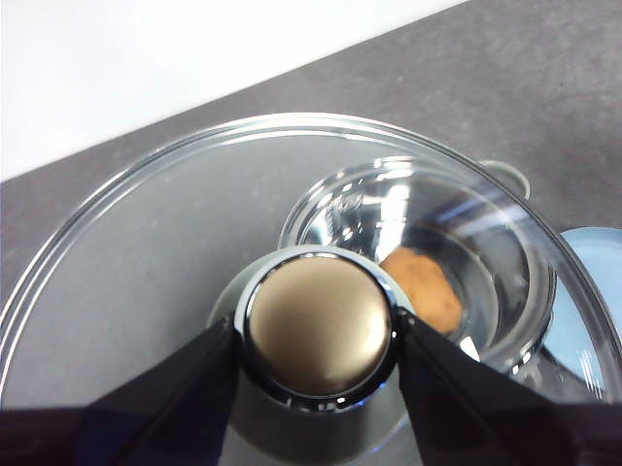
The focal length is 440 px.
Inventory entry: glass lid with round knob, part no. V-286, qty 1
**How much extra depth does the spot at (9, 45) have over the spot at (207, 370) in mm? Tell me briefly.**
Around 453 mm, I think.

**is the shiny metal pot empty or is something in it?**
Something's in it

**Quick one: depth of the lid at (147, 273) in mm? Tell me briefly.**
That's 561 mm.

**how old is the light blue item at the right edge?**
Can't tell its age from the photo.

**What is the Euclidean distance between the spot at (174, 315) and the lid at (147, 273) in mm? Tell me briefly.**
approx 72 mm

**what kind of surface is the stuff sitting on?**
It's a plain dark grey surface.

**Given the spot at (174, 315) and the spot at (328, 364), return the one closer to the camera. Tell me briefly.**
It's the spot at (328, 364).

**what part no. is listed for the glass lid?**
The glass lid is listed as part no. V-286.

